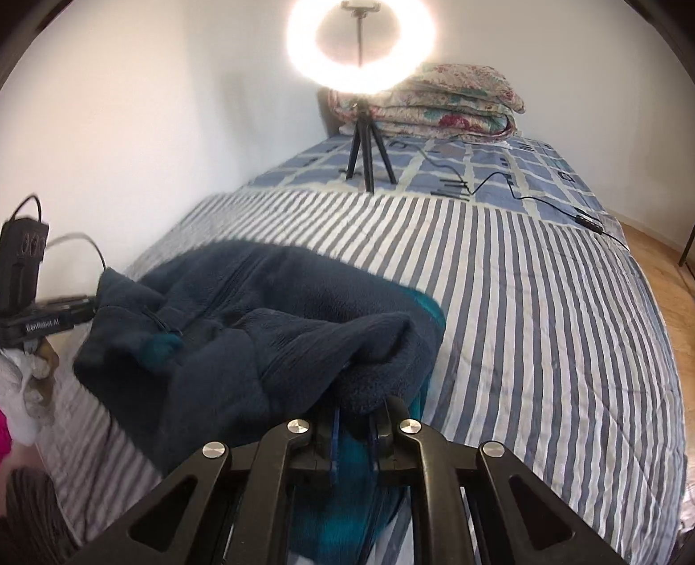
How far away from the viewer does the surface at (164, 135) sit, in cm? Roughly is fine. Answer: Around 47 centimeters.
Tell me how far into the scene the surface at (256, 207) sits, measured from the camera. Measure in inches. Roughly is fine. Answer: Depth: 22 inches.
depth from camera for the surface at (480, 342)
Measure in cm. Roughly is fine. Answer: Approximately 25 centimeters.
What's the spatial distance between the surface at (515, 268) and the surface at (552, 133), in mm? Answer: Somewhere around 1422 millimeters.
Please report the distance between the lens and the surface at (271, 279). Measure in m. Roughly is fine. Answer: Estimated at 0.21 meters.
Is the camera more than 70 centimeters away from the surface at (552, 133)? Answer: yes
